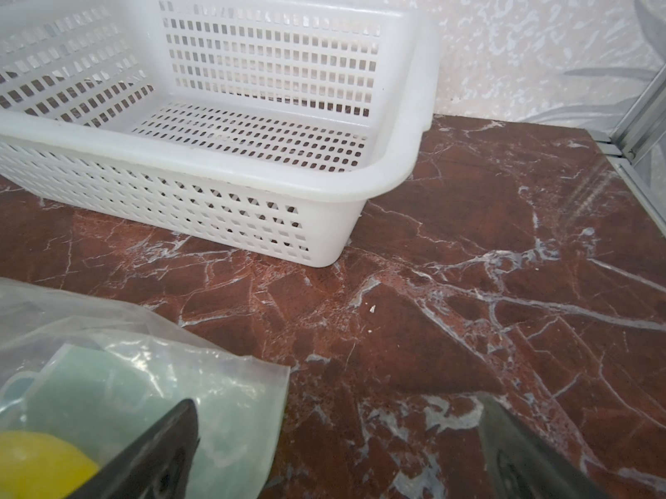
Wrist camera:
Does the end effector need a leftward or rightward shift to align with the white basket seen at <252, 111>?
left
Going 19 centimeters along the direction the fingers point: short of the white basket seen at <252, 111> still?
yes
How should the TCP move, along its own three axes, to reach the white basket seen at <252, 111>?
left: 10.5 centimeters, up: 7.8 centimeters and forward: 31.3 centimeters
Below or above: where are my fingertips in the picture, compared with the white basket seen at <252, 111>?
below
